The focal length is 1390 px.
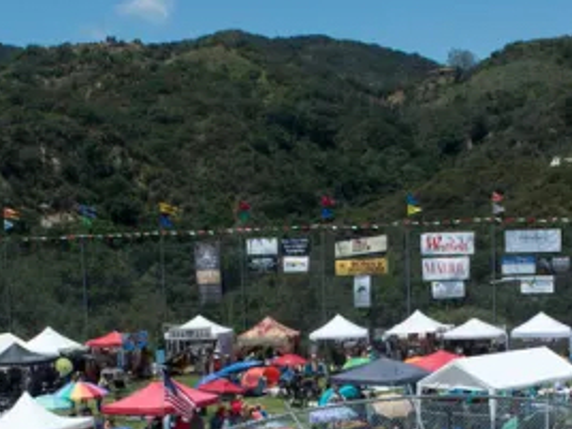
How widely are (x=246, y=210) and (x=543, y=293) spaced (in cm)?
1005

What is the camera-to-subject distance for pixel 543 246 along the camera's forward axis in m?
40.1

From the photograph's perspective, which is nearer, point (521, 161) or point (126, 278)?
point (126, 278)

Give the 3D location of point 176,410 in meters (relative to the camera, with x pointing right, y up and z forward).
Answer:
(-1.93, -3.46, 24.42)

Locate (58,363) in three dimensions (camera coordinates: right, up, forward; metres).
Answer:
(-5.99, -3.94, 36.60)

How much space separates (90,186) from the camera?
2940 inches

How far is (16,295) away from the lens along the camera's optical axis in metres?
47.2

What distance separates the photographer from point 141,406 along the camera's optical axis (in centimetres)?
2452

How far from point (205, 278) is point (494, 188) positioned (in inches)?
1149

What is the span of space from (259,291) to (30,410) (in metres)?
29.4

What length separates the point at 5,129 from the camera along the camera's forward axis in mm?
74438

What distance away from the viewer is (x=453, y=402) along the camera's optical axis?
12.6m

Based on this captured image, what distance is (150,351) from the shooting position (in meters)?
41.7

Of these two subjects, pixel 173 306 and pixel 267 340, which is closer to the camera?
pixel 267 340

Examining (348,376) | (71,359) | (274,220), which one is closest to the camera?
(348,376)

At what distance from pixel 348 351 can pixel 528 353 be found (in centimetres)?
1390

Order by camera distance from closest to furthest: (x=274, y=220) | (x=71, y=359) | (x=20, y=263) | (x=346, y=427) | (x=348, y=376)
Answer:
(x=346, y=427), (x=348, y=376), (x=71, y=359), (x=20, y=263), (x=274, y=220)

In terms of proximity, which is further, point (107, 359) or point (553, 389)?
point (107, 359)

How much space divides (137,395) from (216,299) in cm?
1781

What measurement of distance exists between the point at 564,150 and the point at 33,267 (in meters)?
38.2

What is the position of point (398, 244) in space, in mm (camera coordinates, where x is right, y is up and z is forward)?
(4574, -1222, 56609)

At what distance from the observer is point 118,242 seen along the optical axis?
56394mm

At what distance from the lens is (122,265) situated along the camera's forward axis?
167 feet
